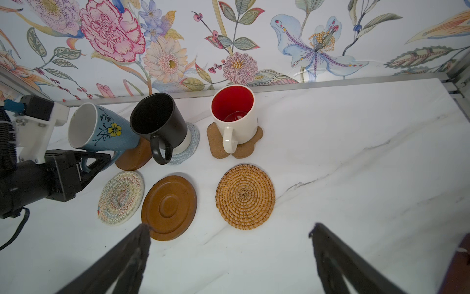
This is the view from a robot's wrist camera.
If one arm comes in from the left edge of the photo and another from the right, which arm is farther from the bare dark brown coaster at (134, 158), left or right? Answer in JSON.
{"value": "right"}
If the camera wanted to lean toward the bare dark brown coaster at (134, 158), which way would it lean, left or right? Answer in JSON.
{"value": "left"}
